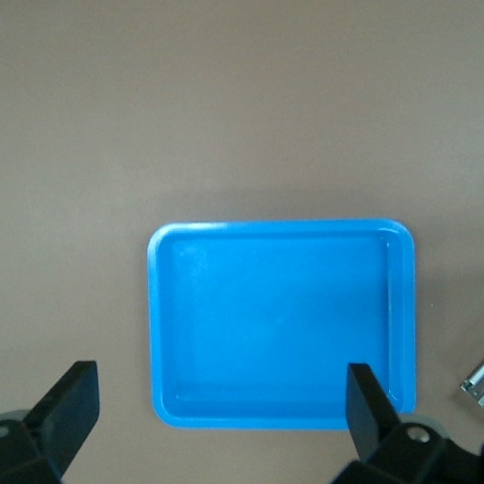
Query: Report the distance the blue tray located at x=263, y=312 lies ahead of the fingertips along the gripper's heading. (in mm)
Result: About 388 mm.
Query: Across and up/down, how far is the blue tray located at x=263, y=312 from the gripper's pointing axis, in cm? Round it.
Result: It's 3 cm to the right and 8 cm down in the gripper's frame.
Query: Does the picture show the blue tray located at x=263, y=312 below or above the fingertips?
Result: In the picture, the blue tray located at x=263, y=312 is above the fingertips.
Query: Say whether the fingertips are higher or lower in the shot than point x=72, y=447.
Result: The fingertips are higher in the shot.
